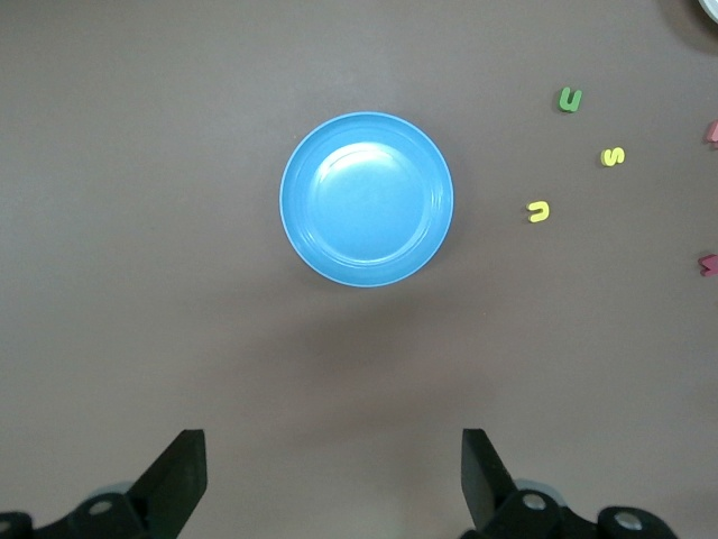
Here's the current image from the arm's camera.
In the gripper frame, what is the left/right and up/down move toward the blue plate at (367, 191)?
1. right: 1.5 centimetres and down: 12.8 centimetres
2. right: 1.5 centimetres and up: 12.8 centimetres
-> 2. right: 1.5 centimetres and up: 12.8 centimetres
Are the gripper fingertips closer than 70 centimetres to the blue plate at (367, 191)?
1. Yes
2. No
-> 1. Yes
